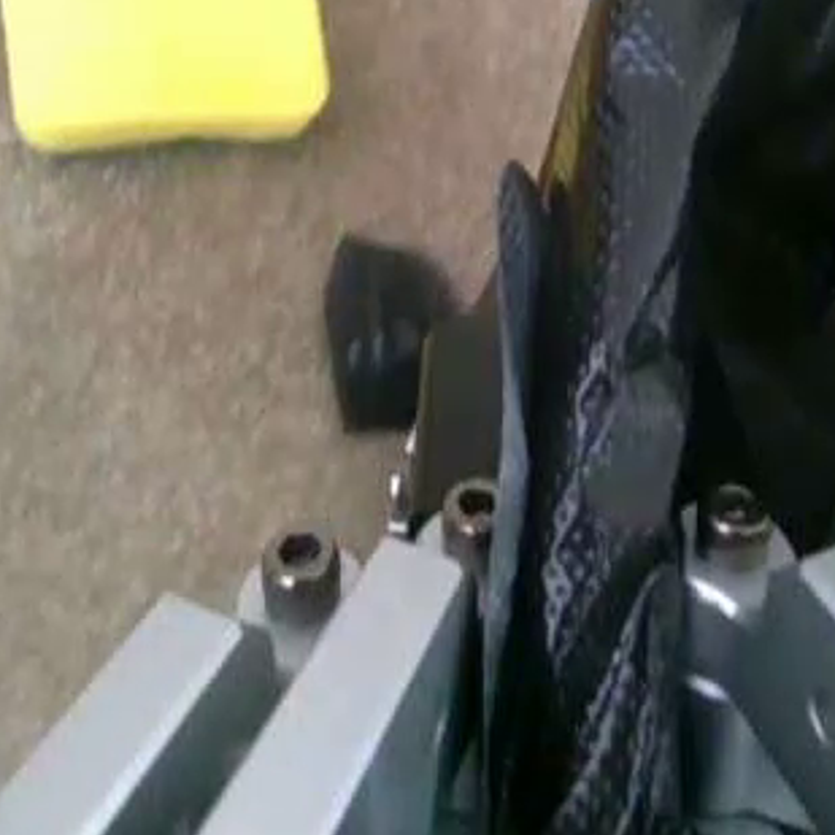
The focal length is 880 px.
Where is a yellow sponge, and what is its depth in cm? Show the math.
Pixel: (160, 12)
Endpoints: (5, 20), (318, 1)
Size in the image = sqrt((318 - 5)**2 + (20 - 1)**2) = 314 px
Real size ~ 11.3 cm
Depth = focal length * real size / size in the image = 880 * 11.3 / 314 = 31.7 cm
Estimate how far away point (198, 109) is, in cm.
32.5
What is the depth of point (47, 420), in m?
0.30
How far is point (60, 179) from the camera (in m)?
0.32
